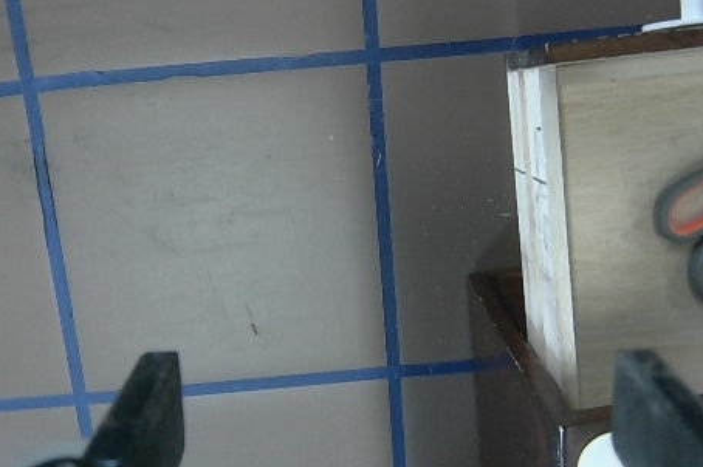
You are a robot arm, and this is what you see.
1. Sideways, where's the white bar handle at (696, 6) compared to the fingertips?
The arm's lateral step to align the jaws with the white bar handle at (696, 6) is 0.152 m right.
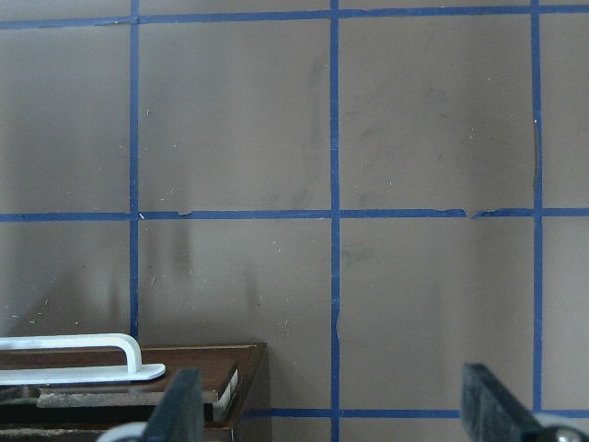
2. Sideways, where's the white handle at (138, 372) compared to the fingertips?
The arm's lateral step to align the jaws with the white handle at (138, 372) is 0.154 m left.
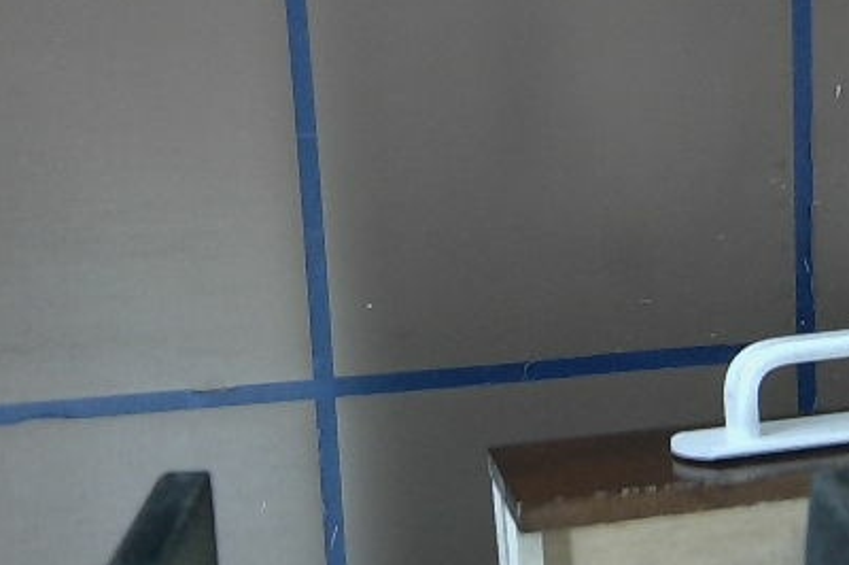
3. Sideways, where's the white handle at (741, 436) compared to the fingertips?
The arm's lateral step to align the jaws with the white handle at (741, 436) is 0.086 m right.
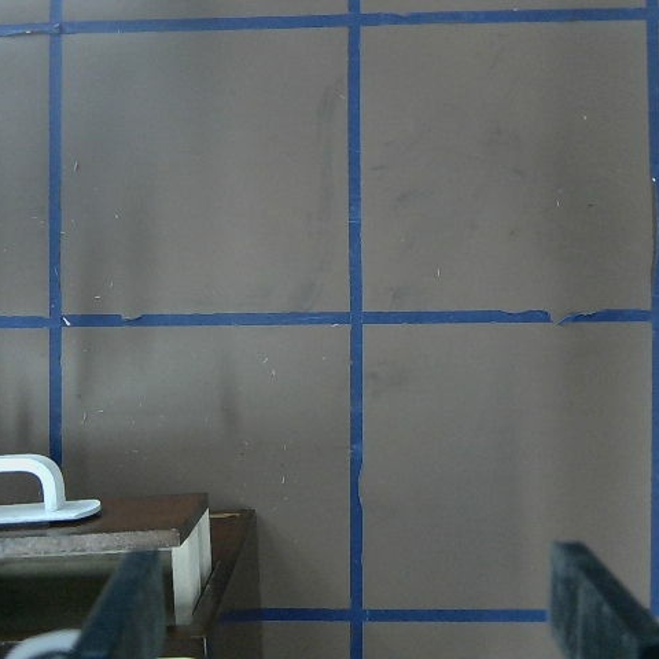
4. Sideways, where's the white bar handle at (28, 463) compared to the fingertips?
The arm's lateral step to align the jaws with the white bar handle at (28, 463) is 0.184 m left.
